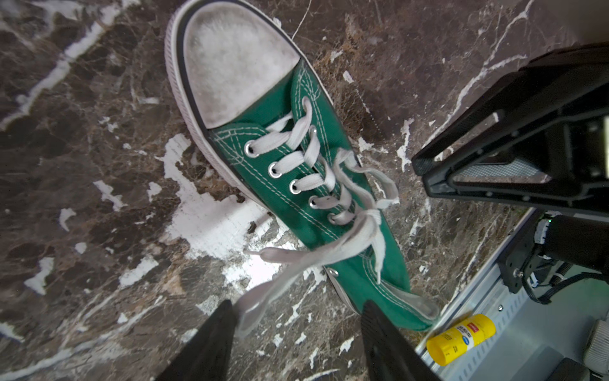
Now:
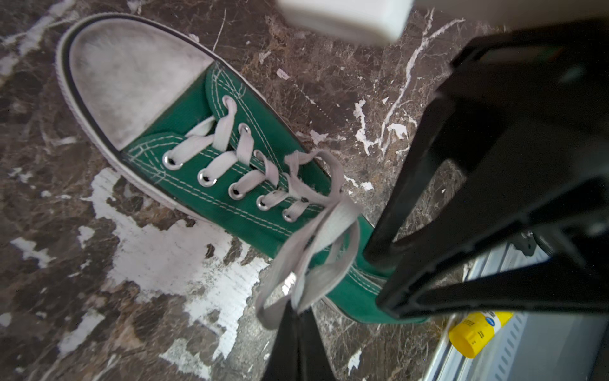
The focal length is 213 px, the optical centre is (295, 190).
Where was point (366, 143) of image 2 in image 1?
[404, 160]
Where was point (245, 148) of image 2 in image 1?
[313, 151]
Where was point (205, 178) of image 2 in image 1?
[273, 170]
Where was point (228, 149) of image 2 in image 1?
[298, 148]
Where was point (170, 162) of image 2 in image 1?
[250, 150]
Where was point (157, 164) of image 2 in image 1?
[239, 150]
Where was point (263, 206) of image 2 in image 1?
[313, 204]
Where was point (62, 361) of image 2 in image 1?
[120, 292]
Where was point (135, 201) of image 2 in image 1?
[199, 169]
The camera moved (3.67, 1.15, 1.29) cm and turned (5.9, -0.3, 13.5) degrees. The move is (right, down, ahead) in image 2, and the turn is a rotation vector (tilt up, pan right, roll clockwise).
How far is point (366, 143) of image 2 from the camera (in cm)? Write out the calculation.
Match in image 1: (404, 160)
Lens distortion: small
Corrected for the turn = (404, 160) rotated by (-5.9, 0.3, -13.5) degrees = (396, 158)
Disparity in x = 396 − 366 = 30 px
Pixels from centre = 396 − 295 = 101 px
Depth = (focal length × move right − pixels from centre × move ahead) ÷ disparity = (213 × 3.67 − 101 × 1.29) ÷ 30 = (781.71 − 130.29) ÷ 30 = 651.42 ÷ 30 = 21.7 cm
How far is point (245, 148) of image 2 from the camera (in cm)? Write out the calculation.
Match in image 1: (313, 151)
Lens distortion: small
Corrected for the turn = (313, 151) rotated by (-5.9, 0.3, -13.5) degrees = (307, 170)
Disparity in x = 307 − 245 = 62 px
Pixels from centre = 307 − 295 = 12 px
Depth = (focal length × move right − pixels from centre × move ahead) ÷ disparity = (213 × 3.67 − 12 × 1.29) ÷ 62 = (781.71 − 15.48) ÷ 62 = 766.23 ÷ 62 = 12.4 cm
